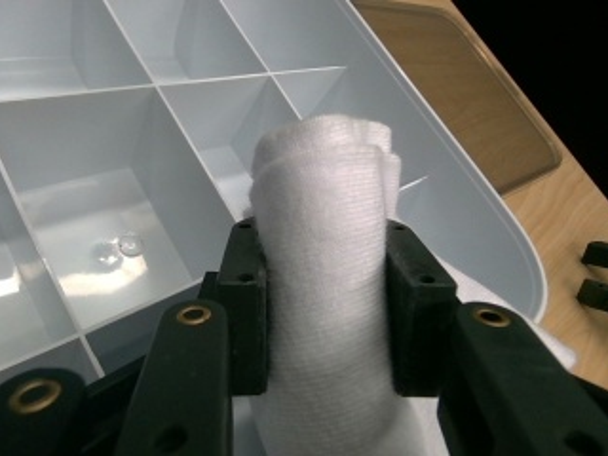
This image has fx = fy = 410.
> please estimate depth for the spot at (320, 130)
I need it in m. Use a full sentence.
From the viewpoint of this photo, the spot at (320, 130) is 0.090 m away.
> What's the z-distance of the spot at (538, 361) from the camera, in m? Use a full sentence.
By my estimate, the spot at (538, 361) is 0.064 m from the camera.
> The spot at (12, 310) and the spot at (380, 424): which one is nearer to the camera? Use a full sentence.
Weighing the spot at (12, 310) against the spot at (380, 424) for camera distance, the nearer is the spot at (380, 424).
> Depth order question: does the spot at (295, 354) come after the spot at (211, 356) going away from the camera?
Yes
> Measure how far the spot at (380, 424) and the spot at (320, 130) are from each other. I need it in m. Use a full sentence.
The estimated distance from the spot at (320, 130) to the spot at (380, 424) is 0.062 m.
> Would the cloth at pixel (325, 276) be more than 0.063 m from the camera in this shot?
Yes
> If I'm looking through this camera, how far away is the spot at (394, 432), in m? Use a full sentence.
The z-distance from the camera to the spot at (394, 432) is 0.083 m.
